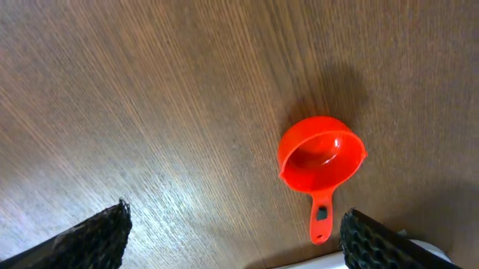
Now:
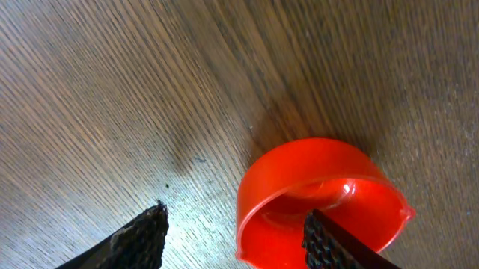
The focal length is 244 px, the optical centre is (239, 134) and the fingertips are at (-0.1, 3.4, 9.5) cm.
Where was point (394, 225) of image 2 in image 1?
[357, 162]
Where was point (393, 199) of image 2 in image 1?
[358, 148]
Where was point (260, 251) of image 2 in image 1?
[290, 176]
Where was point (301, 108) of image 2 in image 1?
[315, 100]
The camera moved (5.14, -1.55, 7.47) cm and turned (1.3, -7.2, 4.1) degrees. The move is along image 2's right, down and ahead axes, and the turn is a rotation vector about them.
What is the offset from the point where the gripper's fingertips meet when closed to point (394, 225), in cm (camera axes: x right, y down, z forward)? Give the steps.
Match in image 1: (357, 162)
Lens distortion: small
With the camera's turn undone = (357, 162) rotated by (-1.3, 7.2, -4.1) degrees = (400, 160)
Shift in y = 160 − 225 = -65 px
Pixels from centre = 160 − 134 = 26 px
Depth = (focal length × move down − pixels from centre × move ahead) / shift = (244 × (-1.55) − 26 × 7.47) / (-65) = (-378.2 − 194.22) / (-65) = -572.42 / (-65) = 8.8 cm
Right of the camera = (x − centre x) × depth / focal length = (394 − 239) × 8.8 / 244 = 5.6 cm
Down from the camera = (y − centre y) × depth / focal length = (225 − 134) × 8.8 / 244 = 3.3 cm
Offset = (right, down, depth) − fingertips = (5.6, 3.3, 8.8) − (-0.1, 3.4, 9.5) = (5.7, -0.1, -0.7) cm
Between the fingers? no
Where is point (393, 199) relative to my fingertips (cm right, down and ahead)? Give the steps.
Match in image 1: (358, 148)
Lens distortion: small
With the camera's turn undone = (358, 148) rotated by (-1.3, 7.2, -4.1) degrees = (400, 144)
Shift in y = 144 − 199 = -55 px
Pixels from centre = 144 − 134 = 10 px
Depth = (focal length × move down − pixels from centre × move ahead) / shift = (244 × (-1.55) − 10 × 7.47) / (-55) = (-378.2 − 74.7) / (-55) = -452.9 / (-55) = 8.2 cm
Right of the camera = (x − centre x) × depth / focal length = (393 − 239) × 8.2 / 244 = 5.2 cm
Down from the camera = (y − centre y) × depth / focal length = (199 − 134) × 8.2 / 244 = 2.2 cm
Offset = (right, down, depth) − fingertips = (5.2, 2.2, 8.2) − (-0.1, 3.4, 9.5) = (5.3, -1.2, -1.3) cm
Between the fingers? no
